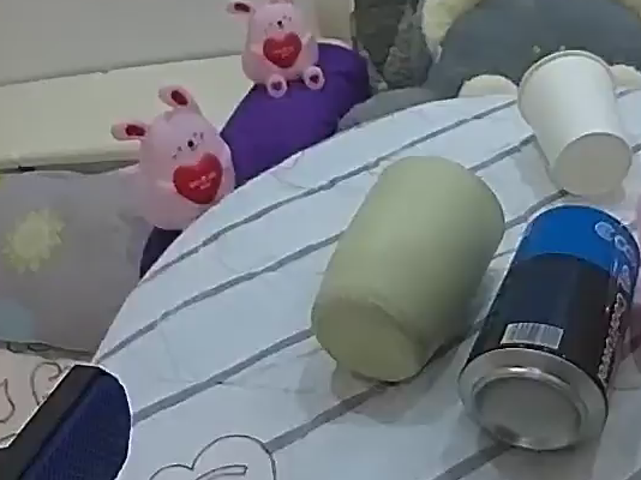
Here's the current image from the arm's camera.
### For the white paper cup, is its width over 4 cm?
Yes

### The blue can: how wide?
I'd estimate 6.1 cm.

### Depth estimate for the white paper cup, please.
I'd estimate 47.1 cm.

### Which is nearer in depth, the blue can or the grey plush cushion at (35,255)?
Going with the blue can.

### Distance between the grey plush cushion at (35,255) and the white paper cup at (568,108) please
I get 89.4 cm.

